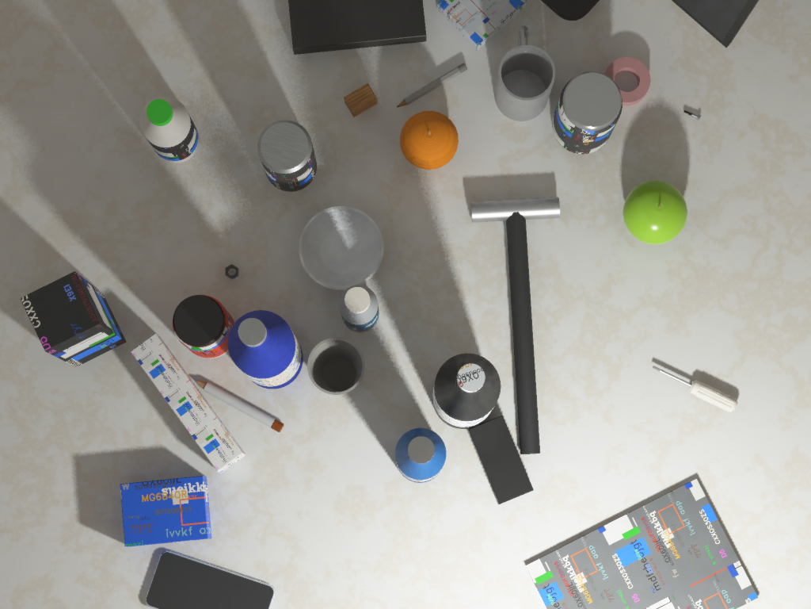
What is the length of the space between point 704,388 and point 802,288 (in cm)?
18.2

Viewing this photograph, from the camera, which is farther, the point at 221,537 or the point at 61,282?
the point at 221,537

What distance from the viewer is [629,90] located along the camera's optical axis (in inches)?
89.74

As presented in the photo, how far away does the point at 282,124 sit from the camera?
7.053 ft

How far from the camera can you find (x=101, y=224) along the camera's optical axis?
225.8 centimetres

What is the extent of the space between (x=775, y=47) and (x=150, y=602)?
1053mm

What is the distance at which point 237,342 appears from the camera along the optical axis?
6.616ft

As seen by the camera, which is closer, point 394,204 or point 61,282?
point 61,282

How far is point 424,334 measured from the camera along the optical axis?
88.18 inches

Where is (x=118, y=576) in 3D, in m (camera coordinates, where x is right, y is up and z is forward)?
(-0.354, -0.335, 2.202)

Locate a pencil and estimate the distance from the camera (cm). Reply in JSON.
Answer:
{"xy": [433, 85], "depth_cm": 227.1}

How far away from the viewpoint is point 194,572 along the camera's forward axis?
2.194 m

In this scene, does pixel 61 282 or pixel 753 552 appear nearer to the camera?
pixel 61 282

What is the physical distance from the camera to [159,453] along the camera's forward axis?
7.288 feet

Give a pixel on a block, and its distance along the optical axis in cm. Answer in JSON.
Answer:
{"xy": [360, 100], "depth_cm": 224.5}

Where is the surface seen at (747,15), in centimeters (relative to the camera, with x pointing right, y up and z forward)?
(39.2, 33.1, 204.7)

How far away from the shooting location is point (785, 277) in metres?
2.248

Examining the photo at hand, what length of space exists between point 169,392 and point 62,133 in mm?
368

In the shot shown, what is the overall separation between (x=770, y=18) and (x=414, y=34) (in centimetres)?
45.8
